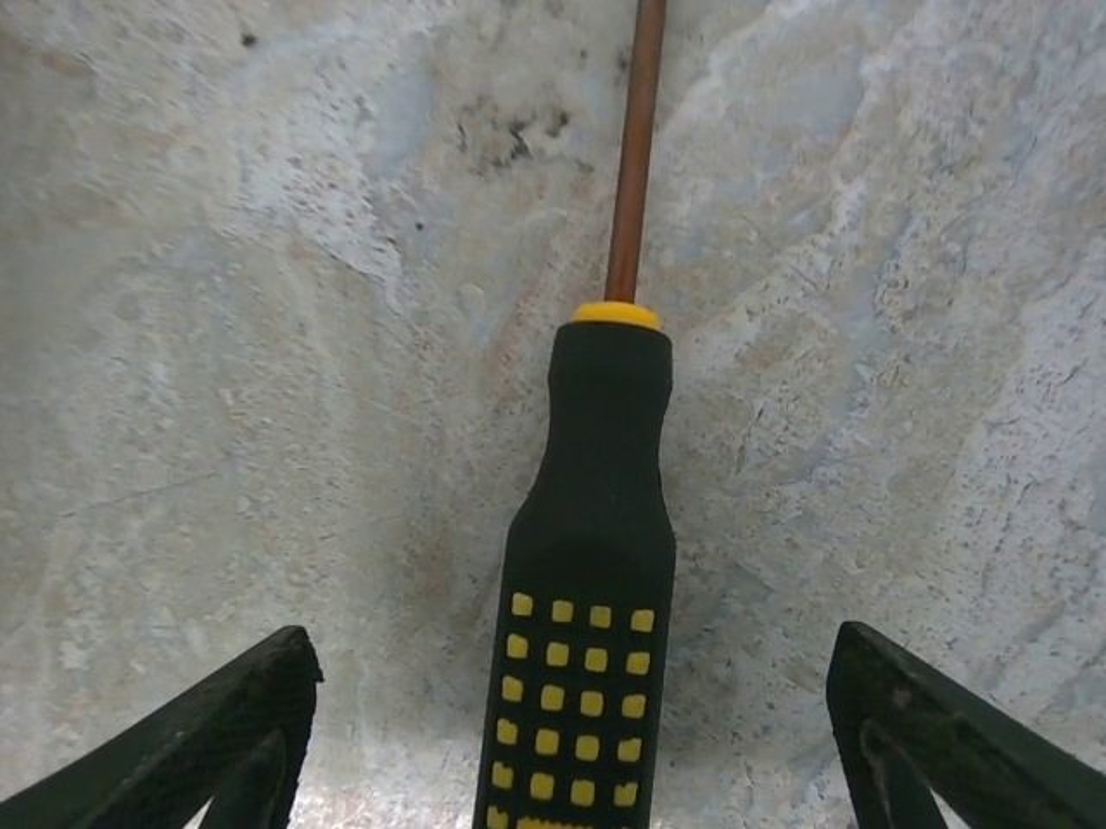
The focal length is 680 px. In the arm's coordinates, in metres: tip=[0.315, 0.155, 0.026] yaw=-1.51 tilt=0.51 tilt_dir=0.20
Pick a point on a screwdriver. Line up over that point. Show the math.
Screwdriver: at (588, 570)
Going straight down, the gripper lands at: (573, 662)
Gap right in the image ~ 0.003 m
Gap up in the image ~ 0.014 m
Image right, in the arm's axes = (cos(yaw), sin(yaw)) = (cos(-1.51), sin(-1.51)) = (0.061, -0.998)
Image up, in the arm's axes = (-sin(yaw), cos(yaw)) = (0.998, 0.061)
Move = gap right * image right + gap up * image up = 0.003 * (0.061, -0.998) + 0.014 * (0.998, 0.061) = (0.014, -0.002) m
New position = tip + move = (0.315, 0.155) + (0.014, -0.002) = (0.329, 0.153) m
Length of the move = sqrt(0.014**2 + (-0.002)**2) = 0.014 m
Lined up before moving (within 0.02 m)? 0.014 < 0.02, so yes
